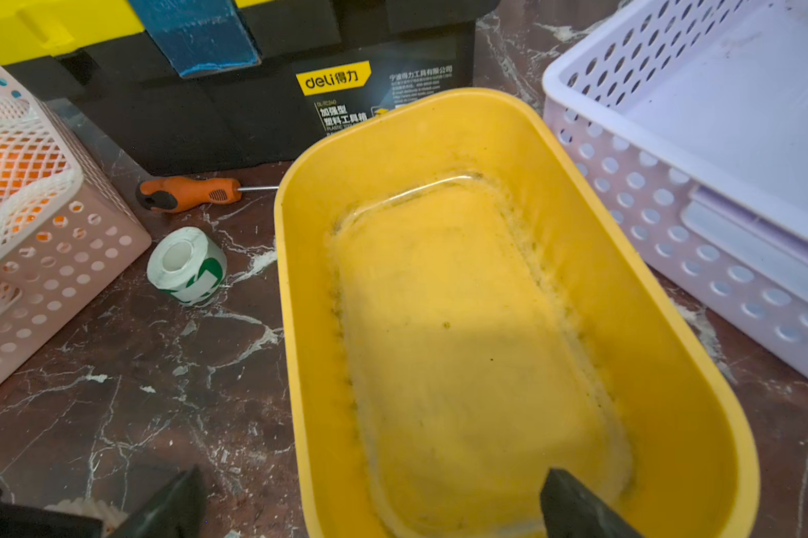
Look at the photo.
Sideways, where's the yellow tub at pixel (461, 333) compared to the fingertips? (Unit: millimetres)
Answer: 56 to the right
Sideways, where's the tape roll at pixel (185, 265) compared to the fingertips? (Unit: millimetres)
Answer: 145 to the left
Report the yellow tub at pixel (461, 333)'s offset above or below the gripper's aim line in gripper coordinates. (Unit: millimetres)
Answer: 32 down
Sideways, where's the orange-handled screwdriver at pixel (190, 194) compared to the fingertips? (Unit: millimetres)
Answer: 166 to the left
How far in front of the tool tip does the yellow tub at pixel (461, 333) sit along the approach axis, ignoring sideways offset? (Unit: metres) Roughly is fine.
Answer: 0.12
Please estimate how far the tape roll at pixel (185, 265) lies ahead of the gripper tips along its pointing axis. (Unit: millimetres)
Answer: 185
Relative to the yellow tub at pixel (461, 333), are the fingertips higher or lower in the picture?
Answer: lower
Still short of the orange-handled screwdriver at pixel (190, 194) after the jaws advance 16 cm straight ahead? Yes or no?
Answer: yes
